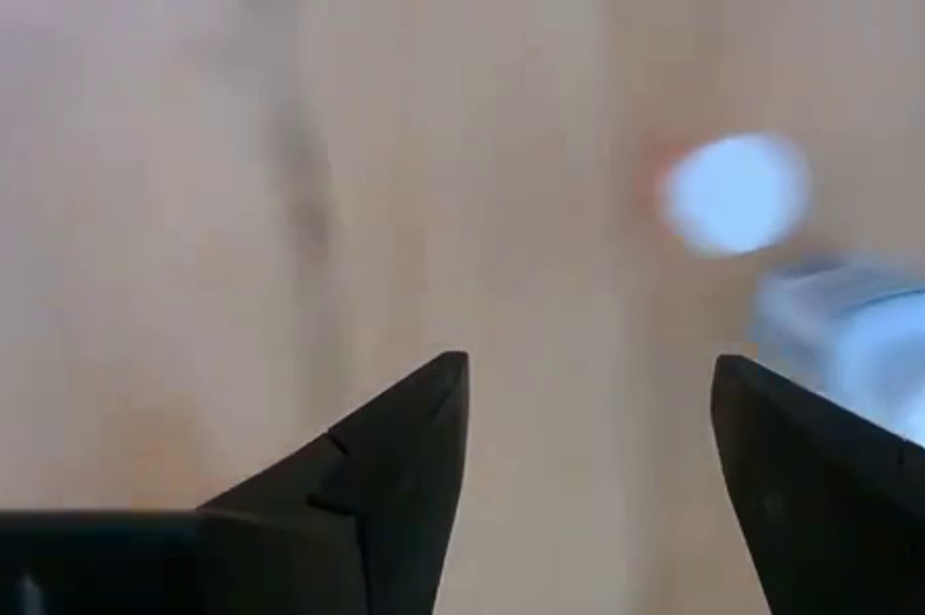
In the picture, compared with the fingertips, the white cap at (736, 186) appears higher.
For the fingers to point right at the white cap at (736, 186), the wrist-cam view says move up.
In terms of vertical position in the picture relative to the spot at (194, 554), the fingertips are further up.
